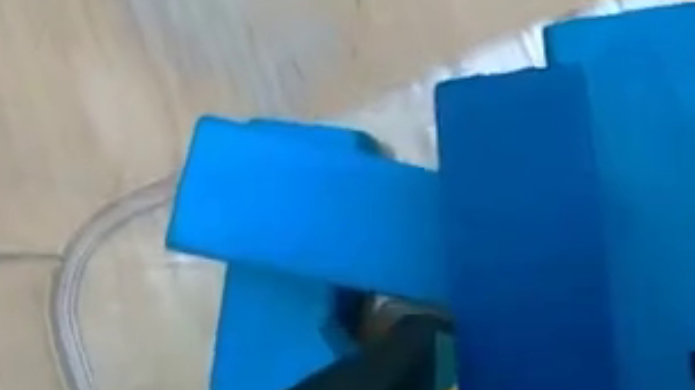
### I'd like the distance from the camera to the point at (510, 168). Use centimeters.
11.1 centimeters

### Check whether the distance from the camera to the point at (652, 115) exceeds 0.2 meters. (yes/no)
No

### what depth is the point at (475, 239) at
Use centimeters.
11.2 centimeters

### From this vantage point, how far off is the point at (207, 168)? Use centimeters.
14.3 centimeters

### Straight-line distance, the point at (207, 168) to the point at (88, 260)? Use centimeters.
6.5 centimeters

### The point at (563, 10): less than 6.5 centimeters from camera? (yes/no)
No

